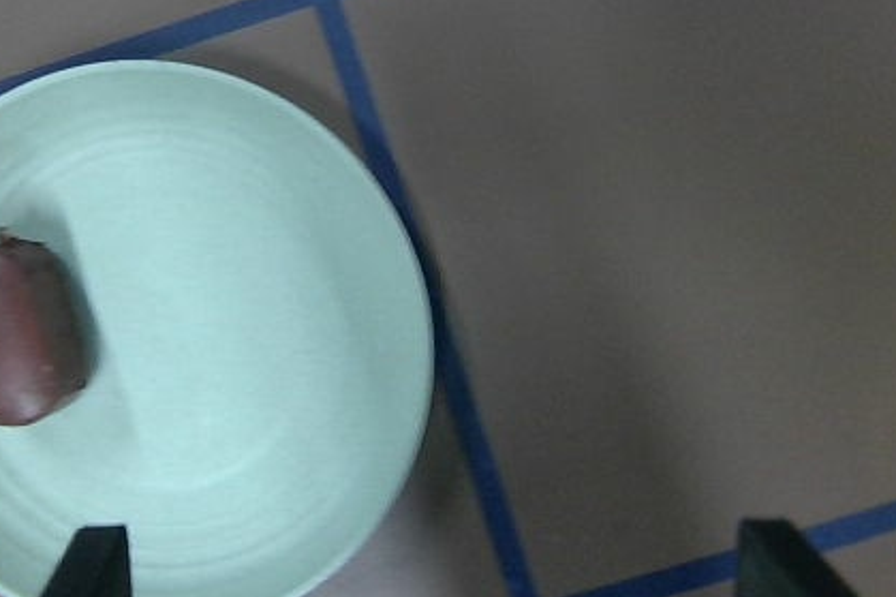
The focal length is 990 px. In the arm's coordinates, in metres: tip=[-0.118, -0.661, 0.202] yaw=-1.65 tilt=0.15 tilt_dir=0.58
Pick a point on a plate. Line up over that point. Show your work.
Plate: pixel (246, 422)
Where the gripper would land: (435, 360)
Offset right in the picture: about -0.069 m
Offset up in the picture: about -0.025 m
Picture right, in the arm's axes = (cos(yaw), sin(yaw)) = (cos(-1.65), sin(-1.65)) = (-0.079, -0.997)
Picture up, in the arm's axes = (-sin(yaw), cos(yaw)) = (0.997, -0.079)
Move = offset right * picture right + offset up * picture up = -0.069 * (-0.079, -0.997) + (-0.025) * (0.997, -0.079) = (-0.019, 0.071) m
Target = tip + move = (-0.118, -0.661) + (-0.019, 0.071) = (-0.137, -0.590) m
Length of the move = sqrt((-0.019)^2 + 0.071^2) = 0.073 m
Lined up before the move (within 0.02 m)? 0.073 >= 0.02, so no
